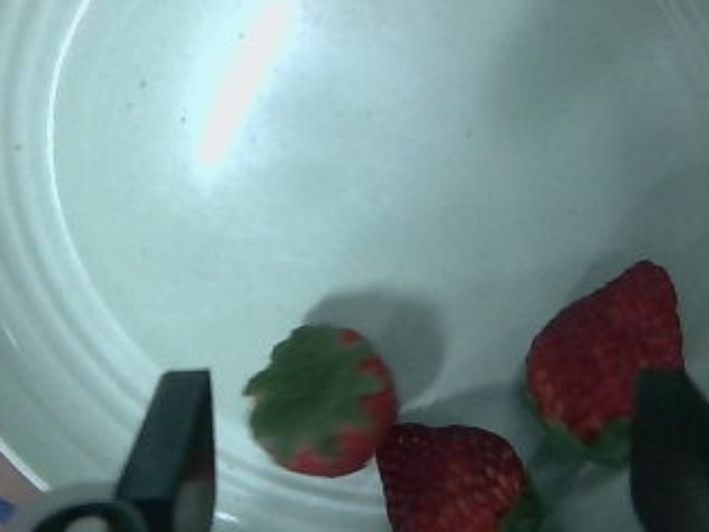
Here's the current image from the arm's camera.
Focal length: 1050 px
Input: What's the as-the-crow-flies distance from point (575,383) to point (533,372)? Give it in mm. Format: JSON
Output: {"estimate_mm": 11}
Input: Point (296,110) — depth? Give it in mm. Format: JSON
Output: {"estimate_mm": 212}
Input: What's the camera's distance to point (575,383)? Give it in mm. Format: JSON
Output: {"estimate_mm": 206}
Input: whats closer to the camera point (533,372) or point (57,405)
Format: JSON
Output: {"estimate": "point (533,372)"}
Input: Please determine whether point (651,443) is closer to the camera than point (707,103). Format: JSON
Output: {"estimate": true}
